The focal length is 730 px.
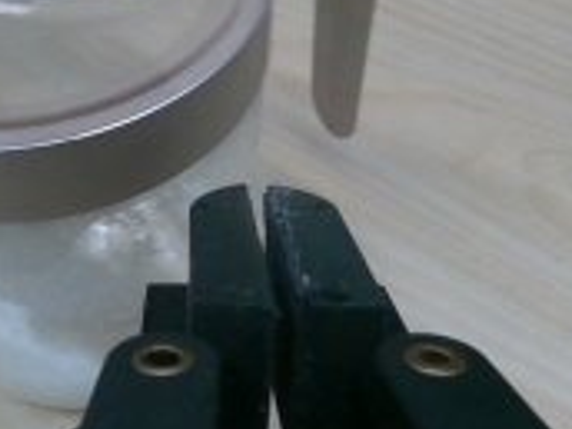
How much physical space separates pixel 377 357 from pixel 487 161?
0.154 meters

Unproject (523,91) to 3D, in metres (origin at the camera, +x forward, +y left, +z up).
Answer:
(0.235, -0.073, 0.038)

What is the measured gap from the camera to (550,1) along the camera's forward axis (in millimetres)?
263

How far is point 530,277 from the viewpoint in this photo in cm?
19.4

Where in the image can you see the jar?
(24,84)

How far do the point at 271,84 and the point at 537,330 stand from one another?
0.104 metres

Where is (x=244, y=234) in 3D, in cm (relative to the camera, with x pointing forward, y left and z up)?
(9.1, 0.5, -0.2)

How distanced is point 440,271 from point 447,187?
0.028m

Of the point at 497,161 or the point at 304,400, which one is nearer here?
the point at 304,400

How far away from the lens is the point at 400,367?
7.1 cm

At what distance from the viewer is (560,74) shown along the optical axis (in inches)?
9.49

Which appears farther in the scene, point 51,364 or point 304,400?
point 51,364

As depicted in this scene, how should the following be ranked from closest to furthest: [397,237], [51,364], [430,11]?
[51,364] → [397,237] → [430,11]

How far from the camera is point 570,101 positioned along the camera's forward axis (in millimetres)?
234

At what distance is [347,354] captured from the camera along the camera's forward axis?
0.077 metres

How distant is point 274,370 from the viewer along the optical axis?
0.280 feet

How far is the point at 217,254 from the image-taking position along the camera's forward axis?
0.283ft
